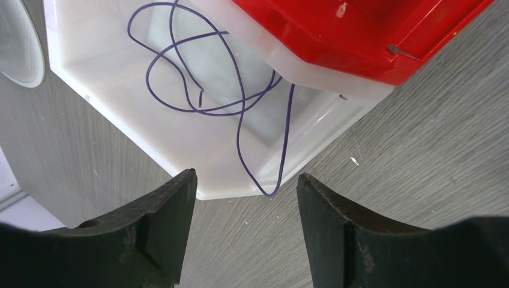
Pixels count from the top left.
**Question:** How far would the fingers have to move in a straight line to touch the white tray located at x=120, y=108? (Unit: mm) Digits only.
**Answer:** 101

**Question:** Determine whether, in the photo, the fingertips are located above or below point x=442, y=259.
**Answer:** above

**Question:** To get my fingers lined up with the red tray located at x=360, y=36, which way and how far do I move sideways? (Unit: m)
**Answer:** right 0.047

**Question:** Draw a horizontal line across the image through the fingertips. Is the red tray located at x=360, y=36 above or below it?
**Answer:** above

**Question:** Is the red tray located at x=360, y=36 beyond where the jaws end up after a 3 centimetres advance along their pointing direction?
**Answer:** no

